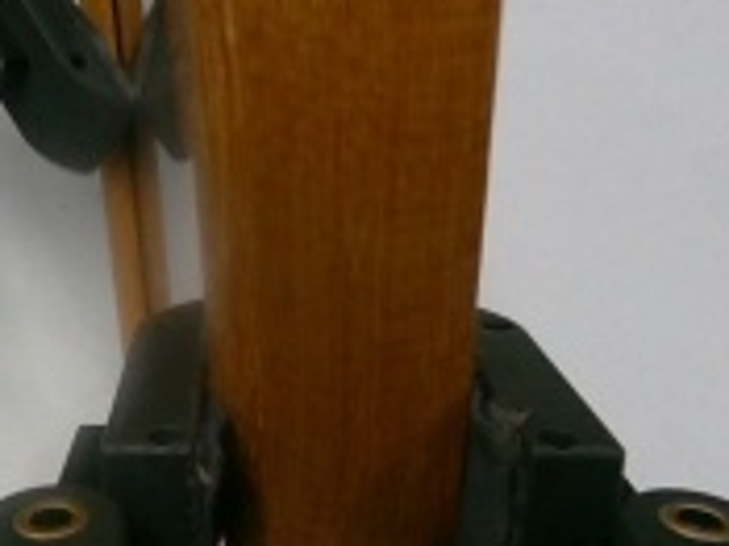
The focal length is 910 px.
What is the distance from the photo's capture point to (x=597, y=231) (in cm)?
32.2

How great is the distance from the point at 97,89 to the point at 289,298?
0.295 ft

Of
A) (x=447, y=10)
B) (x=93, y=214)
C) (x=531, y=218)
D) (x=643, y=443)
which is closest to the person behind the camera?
(x=447, y=10)

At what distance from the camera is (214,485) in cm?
7.6

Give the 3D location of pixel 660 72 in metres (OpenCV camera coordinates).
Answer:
(0.117, -0.080, 0.392)

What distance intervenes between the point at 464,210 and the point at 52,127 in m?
0.104

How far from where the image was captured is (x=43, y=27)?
0.147m

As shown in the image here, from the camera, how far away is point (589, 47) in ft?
1.309

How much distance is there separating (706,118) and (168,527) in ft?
1.134

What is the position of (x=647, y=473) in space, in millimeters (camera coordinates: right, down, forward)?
(76, 55, 257)

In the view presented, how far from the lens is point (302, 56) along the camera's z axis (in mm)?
66

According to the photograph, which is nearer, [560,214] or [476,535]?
[476,535]

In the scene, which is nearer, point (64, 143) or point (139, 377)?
point (139, 377)

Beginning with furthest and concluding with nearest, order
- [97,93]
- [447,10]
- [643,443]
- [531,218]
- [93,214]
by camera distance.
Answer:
[531,218]
[93,214]
[643,443]
[97,93]
[447,10]

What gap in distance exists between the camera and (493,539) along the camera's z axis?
79 millimetres

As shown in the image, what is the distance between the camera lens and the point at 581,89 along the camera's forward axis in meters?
0.378

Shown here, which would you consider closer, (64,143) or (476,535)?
(476,535)

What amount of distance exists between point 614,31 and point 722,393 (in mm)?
188

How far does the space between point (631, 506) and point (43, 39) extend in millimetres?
118

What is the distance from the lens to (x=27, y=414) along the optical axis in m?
0.239

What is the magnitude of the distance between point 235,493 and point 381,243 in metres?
0.029

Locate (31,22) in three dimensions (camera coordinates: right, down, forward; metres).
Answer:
(-0.055, -0.042, 0.147)

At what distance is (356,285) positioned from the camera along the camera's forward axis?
74mm
